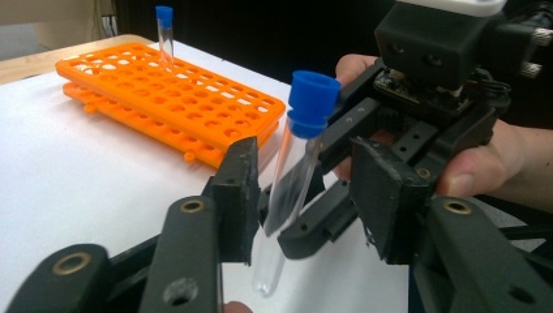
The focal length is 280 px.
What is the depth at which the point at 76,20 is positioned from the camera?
4.935ft

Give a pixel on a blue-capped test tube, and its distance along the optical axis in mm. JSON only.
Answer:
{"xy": [295, 162], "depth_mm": 107}

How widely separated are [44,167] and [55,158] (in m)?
0.014

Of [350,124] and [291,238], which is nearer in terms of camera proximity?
[291,238]

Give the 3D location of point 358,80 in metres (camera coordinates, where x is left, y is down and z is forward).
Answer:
(-0.047, -0.044, 0.164)

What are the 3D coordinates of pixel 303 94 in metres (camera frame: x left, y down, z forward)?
(-0.009, -0.021, 0.094)

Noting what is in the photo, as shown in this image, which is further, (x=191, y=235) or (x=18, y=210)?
(x=18, y=210)

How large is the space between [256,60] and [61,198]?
103.2cm

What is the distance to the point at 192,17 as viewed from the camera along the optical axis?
4.029ft

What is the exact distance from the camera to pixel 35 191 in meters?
0.238

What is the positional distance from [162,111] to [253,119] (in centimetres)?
9.7

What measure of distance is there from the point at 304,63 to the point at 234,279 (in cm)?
97.1

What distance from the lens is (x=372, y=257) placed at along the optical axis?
26.2 centimetres

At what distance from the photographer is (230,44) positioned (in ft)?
3.935

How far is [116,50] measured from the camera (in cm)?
37.1

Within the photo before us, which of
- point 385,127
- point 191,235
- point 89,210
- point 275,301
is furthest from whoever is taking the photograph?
point 89,210

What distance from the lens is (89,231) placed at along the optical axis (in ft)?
0.725

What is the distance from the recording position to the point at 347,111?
0.161 m
